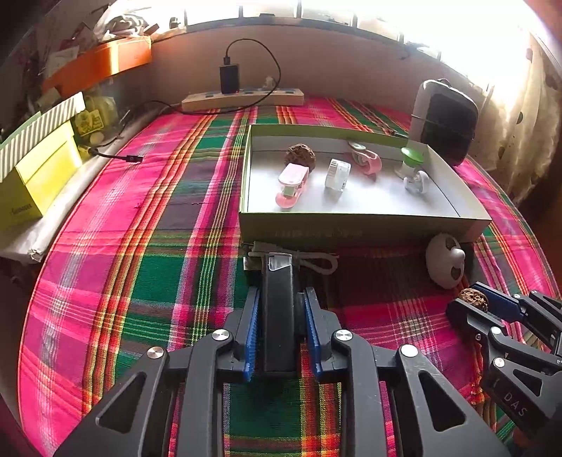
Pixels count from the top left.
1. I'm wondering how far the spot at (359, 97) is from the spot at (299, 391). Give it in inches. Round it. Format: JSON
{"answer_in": 25}
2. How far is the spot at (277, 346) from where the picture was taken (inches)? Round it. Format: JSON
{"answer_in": 4}
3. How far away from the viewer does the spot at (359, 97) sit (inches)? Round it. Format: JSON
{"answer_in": 18}
